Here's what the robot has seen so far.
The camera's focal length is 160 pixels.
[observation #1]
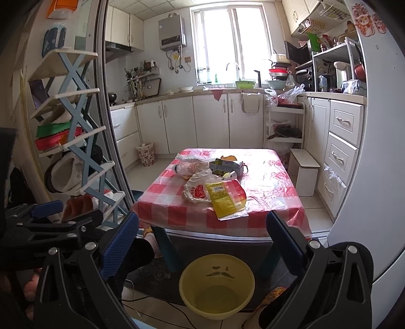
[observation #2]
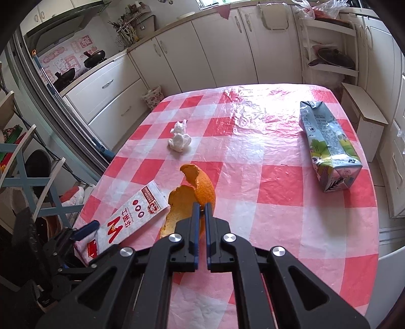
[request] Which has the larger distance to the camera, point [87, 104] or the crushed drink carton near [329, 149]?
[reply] Measured from the camera, the farther of point [87, 104] and the crushed drink carton near [329, 149] is point [87, 104].
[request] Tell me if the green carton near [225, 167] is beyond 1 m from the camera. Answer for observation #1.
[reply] no
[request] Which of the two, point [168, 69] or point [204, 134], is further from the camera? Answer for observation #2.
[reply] In terms of distance to the camera, between point [168, 69] and point [204, 134] the larger belongs to point [168, 69].
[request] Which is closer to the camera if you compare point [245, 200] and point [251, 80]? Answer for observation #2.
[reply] Depth-wise, of point [245, 200] and point [251, 80], the nearer is point [245, 200].
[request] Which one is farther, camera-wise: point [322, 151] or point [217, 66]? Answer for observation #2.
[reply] Measured from the camera, the farther of point [322, 151] and point [217, 66] is point [217, 66].
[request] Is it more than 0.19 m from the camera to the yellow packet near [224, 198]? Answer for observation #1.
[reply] yes
